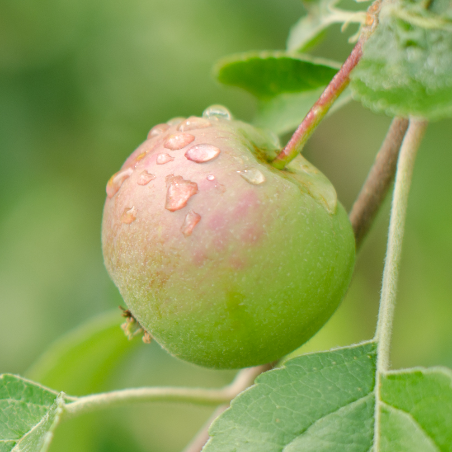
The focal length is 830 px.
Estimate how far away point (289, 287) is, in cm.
12.3
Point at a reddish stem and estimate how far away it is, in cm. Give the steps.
Location: (318, 110)
Edge pixels: (278, 167), (361, 40)
Apparent span = sqrt((361 - 278)**2 + (167 - 40)**2) = 152 px
True span ~ 2.4 cm
Distance = focal length * true span / apparent span = 830 * 2.4 / 152 = 13.1 cm
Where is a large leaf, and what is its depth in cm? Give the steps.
Location: (275, 72)
Edge pixels: (214, 71), (334, 73)
Apparent span = sqrt((334 - 214)**2 + (73 - 71)**2) = 120 px
True span ~ 2.5 cm
Distance = focal length * true span / apparent span = 830 * 2.5 / 120 = 17.3 cm
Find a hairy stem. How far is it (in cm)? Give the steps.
Location: (397, 237)
Edge pixels: (379, 369), (413, 118)
Apparent span = sqrt((413 - 379)**2 + (369 - 118)**2) = 253 px
True span ~ 4.0 cm
Distance = focal length * true span / apparent span = 830 * 4.0 / 253 = 13.1 cm
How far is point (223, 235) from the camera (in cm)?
12.1
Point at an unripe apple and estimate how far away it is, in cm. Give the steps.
Location: (225, 243)
Edge pixels: (136, 149), (312, 335)
Apparent span = sqrt((312 - 136)**2 + (335 - 149)**2) = 256 px
True span ~ 3.8 cm
Distance = focal length * true span / apparent span = 830 * 3.8 / 256 = 12.3 cm
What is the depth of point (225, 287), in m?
0.121
